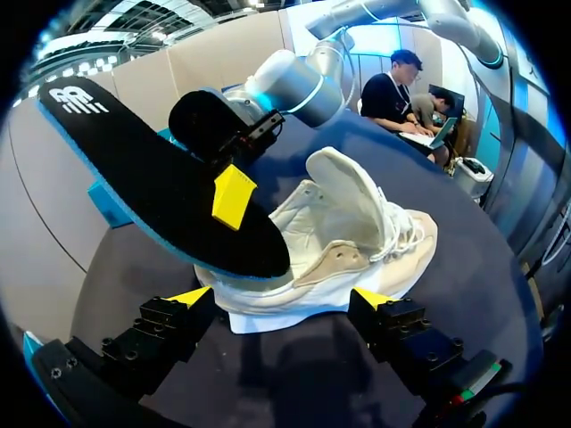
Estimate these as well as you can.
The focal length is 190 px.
- Say which is nearer to the lens: point (280, 146) or point (264, 367). Answer in a sentence.
- Point (264, 367) is nearer.
- Camera-to-point (204, 66) range? Give it in cm. Answer in a sentence.
- I'd say 161.2cm.
- What's the z-distance of point (368, 156) from the camera? Give it in cm. Tell me briefly.
- 44.0cm.
- Could you work out the distance between point (204, 66) and point (153, 219)? Give it in cm. Answer in a sentence.
- I'd say 260.6cm.
